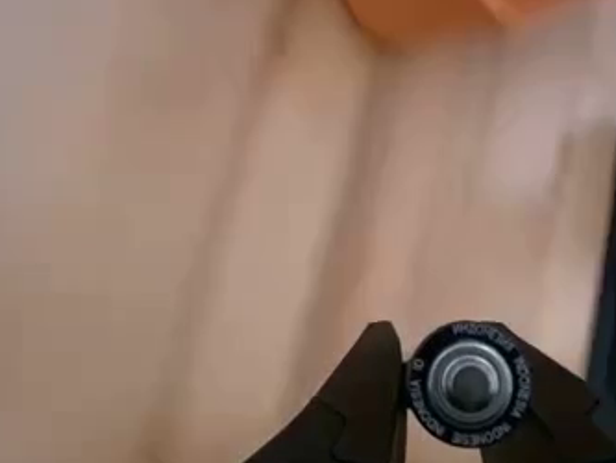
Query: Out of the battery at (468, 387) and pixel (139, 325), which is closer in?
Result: the battery at (468, 387)
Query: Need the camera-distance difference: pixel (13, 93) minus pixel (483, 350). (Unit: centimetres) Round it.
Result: 12 centimeters
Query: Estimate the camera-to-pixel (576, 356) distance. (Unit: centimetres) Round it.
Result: 33 centimeters
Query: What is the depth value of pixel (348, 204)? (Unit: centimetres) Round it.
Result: 26 centimeters
